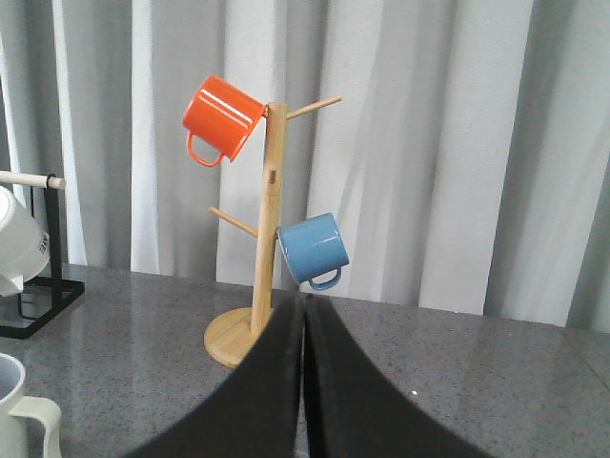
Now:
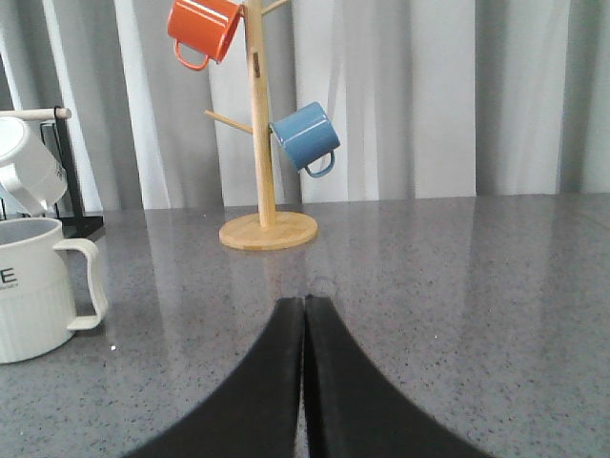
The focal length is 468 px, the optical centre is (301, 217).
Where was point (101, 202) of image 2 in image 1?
[86, 256]
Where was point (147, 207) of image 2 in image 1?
[134, 269]
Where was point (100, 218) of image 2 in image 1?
[81, 283]
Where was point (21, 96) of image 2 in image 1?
[17, 138]
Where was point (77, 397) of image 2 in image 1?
out of view
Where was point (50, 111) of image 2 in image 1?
[43, 179]
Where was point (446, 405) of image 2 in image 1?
out of view
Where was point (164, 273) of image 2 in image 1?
[136, 392]
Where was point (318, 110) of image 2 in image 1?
[330, 223]
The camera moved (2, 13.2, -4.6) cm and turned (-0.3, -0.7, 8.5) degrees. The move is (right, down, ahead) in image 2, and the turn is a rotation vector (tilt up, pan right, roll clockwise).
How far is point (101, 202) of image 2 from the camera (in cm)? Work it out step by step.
Same point in image 1: (86, 256)
Lens distortion: small
With the camera's turn undone = (86, 256) rotated by (0.3, 0.7, -8.5) degrees = (101, 284)
Shift in y = 284 − 202 = 82 px
Pixels from centre = 284 − 217 = 67 px
Depth = (focal length × move down − pixels from centre × move ahead) ÷ shift = (468 × 13.2 − 67 × (-4.6)) ÷ 82 = (6177.6 − (-308.2)) ÷ 82 = 6485.8 ÷ 82 = 79.1 cm
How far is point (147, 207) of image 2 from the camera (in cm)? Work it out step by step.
Same point in image 1: (134, 269)
Lens distortion: small
With the camera's turn undone = (134, 269) rotated by (0.3, 0.7, -8.5) degrees = (150, 290)
Shift in y = 290 − 207 = 83 px
Pixels from centre = 290 − 217 = 73 px
Depth = (focal length × move down − pixels from centre × move ahead) ÷ shift = (468 × 13.2 − 73 × (-4.6)) ÷ 83 = (6177.6 − (-335.8)) ÷ 83 = 6513.4 ÷ 83 = 78.5 cm
